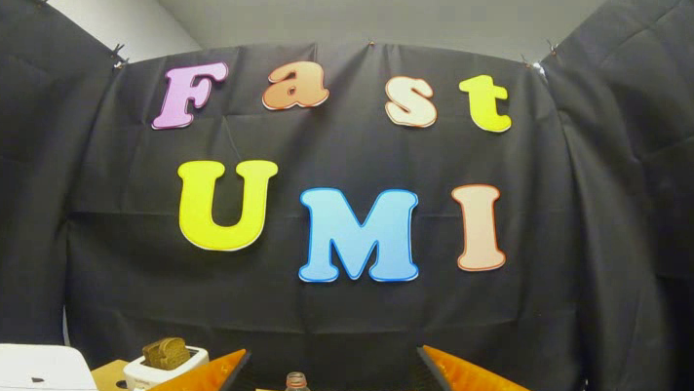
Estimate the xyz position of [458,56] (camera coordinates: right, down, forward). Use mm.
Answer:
(501, -713, 1207)

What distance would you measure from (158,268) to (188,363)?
0.458m

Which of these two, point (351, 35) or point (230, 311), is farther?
point (351, 35)

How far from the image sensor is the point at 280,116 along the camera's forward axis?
1.054 m

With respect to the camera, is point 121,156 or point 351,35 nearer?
point 121,156

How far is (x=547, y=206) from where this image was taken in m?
0.941

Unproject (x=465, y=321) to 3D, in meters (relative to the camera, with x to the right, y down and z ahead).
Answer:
(0.381, 0.440, 0.862)

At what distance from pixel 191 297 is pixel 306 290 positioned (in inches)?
14.59

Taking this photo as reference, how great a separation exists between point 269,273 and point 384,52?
1.073 metres

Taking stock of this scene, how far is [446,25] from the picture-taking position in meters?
2.229

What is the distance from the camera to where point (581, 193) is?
845 millimetres

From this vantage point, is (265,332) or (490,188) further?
(490,188)

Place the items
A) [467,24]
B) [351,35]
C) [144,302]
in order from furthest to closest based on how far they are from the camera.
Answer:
1. [351,35]
2. [467,24]
3. [144,302]

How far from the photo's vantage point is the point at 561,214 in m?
0.899

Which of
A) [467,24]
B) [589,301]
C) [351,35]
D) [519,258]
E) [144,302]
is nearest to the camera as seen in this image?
[589,301]

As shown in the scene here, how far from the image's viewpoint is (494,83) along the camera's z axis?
116.0 centimetres

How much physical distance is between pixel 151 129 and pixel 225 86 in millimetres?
343

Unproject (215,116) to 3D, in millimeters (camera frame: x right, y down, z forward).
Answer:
(-471, -336, 1040)

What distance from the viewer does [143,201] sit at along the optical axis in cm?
91.2

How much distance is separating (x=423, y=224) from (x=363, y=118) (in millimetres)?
461

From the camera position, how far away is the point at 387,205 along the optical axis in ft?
3.194

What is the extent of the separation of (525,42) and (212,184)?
9.357 feet

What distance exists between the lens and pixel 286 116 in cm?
105.5
